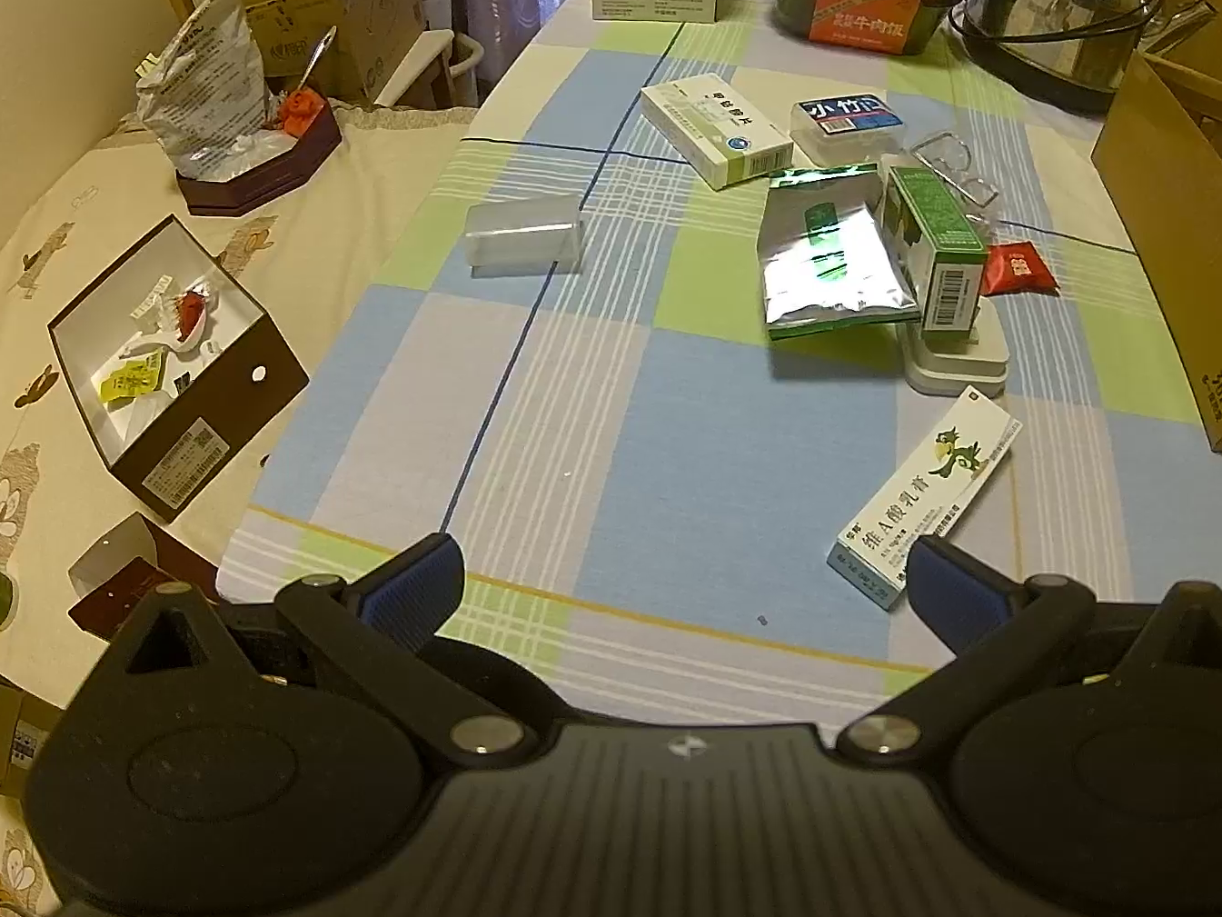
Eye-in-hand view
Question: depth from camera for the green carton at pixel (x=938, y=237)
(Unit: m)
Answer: It's roughly 0.326 meters from the lens.

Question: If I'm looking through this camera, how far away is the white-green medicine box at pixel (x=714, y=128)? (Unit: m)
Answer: Its depth is about 0.492 meters.

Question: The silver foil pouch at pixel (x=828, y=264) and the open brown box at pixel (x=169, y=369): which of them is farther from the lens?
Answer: It would be the open brown box.

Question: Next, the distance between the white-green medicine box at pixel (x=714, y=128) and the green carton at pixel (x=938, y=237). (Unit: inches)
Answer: My estimate is 9.0 inches.

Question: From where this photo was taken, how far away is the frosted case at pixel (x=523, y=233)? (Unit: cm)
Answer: That's 41.0 centimeters.

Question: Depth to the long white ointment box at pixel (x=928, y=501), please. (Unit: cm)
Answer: I'd estimate 30.6 centimeters.

